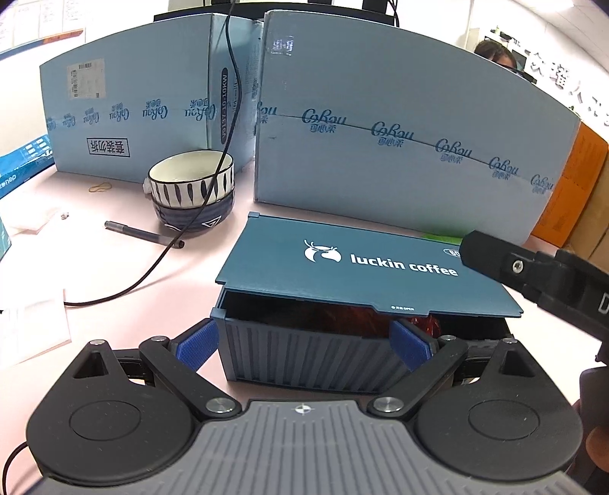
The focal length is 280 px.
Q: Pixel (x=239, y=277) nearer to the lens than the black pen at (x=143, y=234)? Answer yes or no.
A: yes
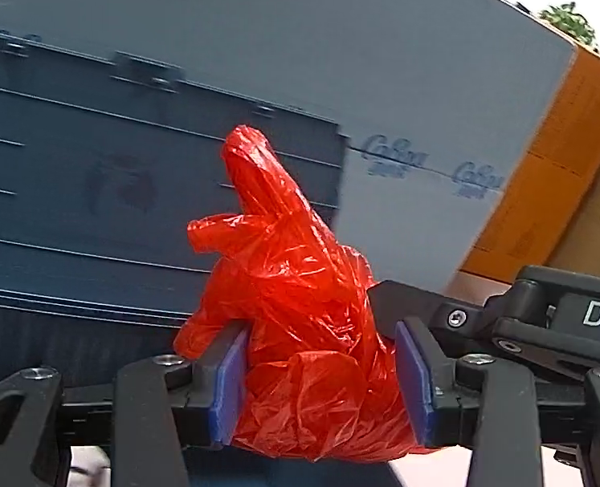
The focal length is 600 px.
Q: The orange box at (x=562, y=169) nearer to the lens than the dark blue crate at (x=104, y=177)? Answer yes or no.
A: no
